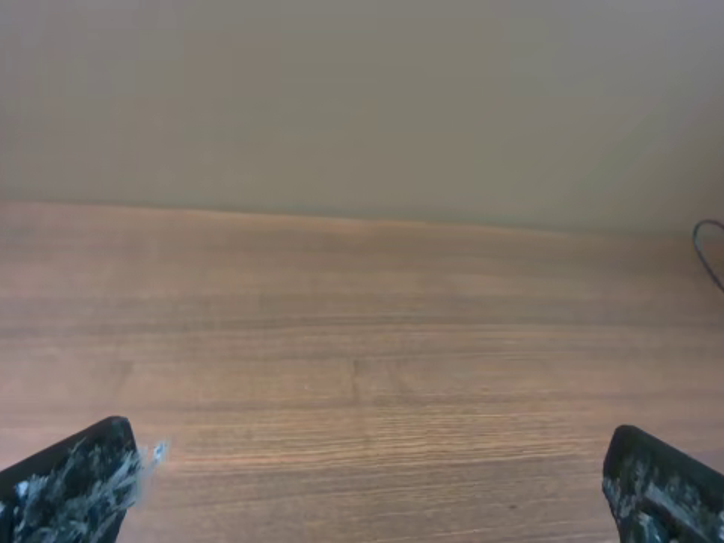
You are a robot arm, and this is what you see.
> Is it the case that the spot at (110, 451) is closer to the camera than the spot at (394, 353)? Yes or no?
yes
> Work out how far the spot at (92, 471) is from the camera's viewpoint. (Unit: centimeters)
8.2
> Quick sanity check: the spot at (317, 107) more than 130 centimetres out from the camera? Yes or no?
no
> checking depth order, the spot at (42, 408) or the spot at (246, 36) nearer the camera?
spot at (42, 408)
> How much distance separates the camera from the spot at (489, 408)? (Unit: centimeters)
36.2
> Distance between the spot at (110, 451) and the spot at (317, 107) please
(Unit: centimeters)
53.9
